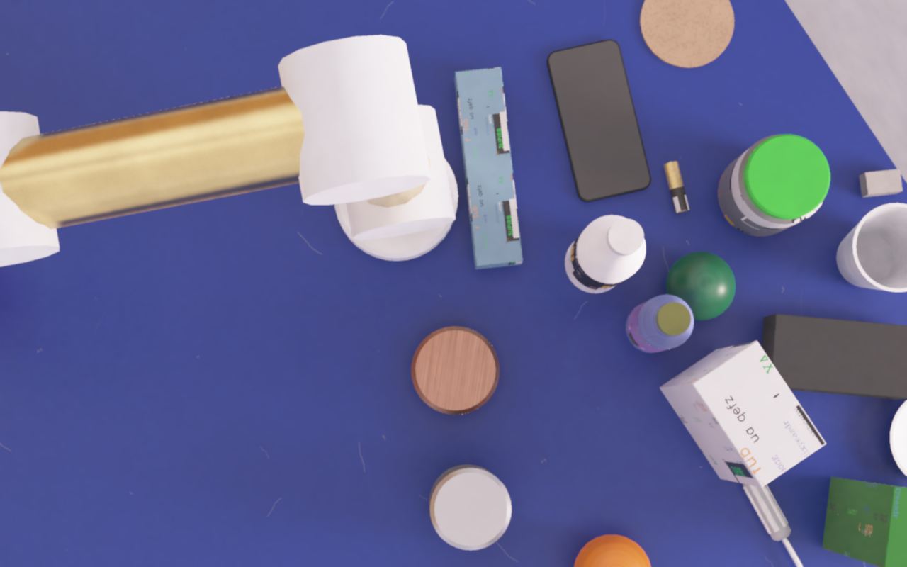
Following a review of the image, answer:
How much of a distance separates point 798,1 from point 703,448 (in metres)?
0.97

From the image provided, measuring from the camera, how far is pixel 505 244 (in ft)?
4.93

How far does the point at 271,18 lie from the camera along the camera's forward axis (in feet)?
5.09

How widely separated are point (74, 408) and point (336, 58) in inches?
23.83

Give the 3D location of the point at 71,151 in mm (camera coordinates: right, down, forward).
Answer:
(-271, -94, 1105)

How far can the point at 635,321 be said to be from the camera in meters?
1.46

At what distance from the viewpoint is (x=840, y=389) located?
1.48 metres

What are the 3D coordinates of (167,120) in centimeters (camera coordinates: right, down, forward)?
(-20.2, -11.5, 109.8)

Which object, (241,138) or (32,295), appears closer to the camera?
(241,138)

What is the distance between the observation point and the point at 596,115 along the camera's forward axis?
60.78 inches

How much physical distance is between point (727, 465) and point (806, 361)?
0.13 m

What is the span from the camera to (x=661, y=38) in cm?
155.6

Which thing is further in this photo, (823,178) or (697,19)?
(697,19)

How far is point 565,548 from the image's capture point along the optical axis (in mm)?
1515

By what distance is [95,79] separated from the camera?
1.54 m

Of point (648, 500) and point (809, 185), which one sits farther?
point (648, 500)

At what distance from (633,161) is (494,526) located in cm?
39.2
